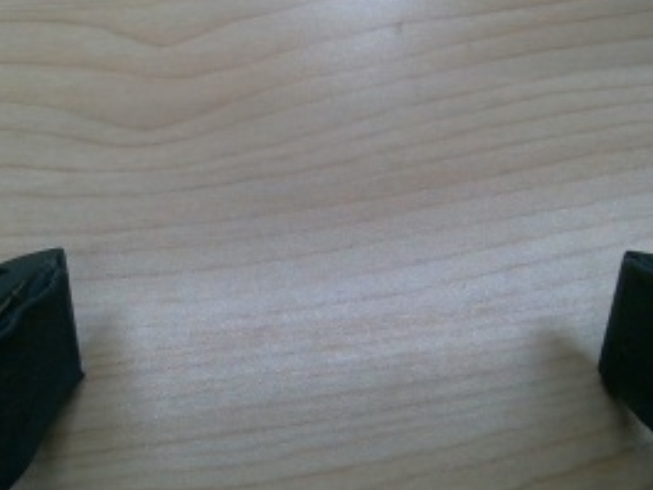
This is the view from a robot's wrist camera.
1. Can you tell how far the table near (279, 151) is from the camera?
Roughly 117 millimeters
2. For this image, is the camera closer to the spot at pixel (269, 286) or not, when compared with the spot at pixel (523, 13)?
Yes
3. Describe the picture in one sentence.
Two dark gripper fingers, open at the left and right edges, are over a bare, light wood-grain surface.
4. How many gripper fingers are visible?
Two fingers
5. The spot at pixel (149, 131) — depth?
Roughly 117 millimeters
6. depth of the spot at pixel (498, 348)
Roughly 100 millimeters
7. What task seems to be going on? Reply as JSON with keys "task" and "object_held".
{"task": "none clear", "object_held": null}
